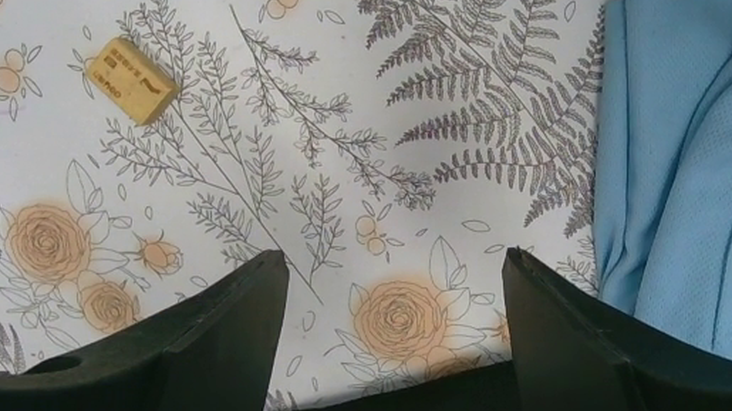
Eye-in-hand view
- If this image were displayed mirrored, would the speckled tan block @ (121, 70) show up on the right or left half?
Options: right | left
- right
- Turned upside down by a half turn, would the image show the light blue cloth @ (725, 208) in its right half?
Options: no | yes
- no
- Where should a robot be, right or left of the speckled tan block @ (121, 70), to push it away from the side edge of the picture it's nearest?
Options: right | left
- left
